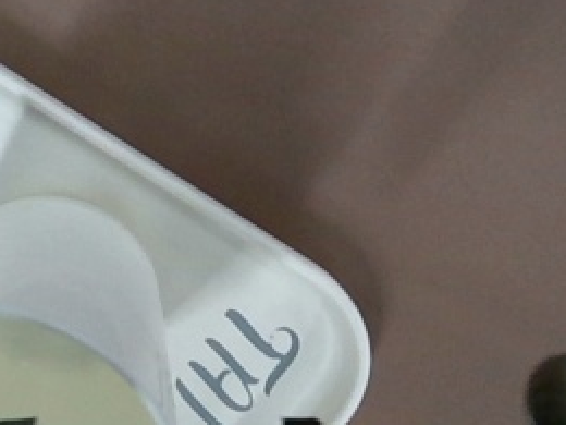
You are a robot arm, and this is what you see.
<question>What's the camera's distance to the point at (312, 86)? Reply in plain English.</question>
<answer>From the viewpoint of this photo, the point at (312, 86) is 21.9 centimetres away.</answer>
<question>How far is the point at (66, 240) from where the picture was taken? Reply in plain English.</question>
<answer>The range from the camera to the point at (66, 240) is 18.6 centimetres.</answer>
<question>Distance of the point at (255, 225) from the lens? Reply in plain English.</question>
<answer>Looking through the camera, the point at (255, 225) is about 23.1 centimetres away.</answer>
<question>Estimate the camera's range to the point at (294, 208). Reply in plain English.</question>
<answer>In this image, the depth of the point at (294, 208) is roughly 23.1 centimetres.</answer>
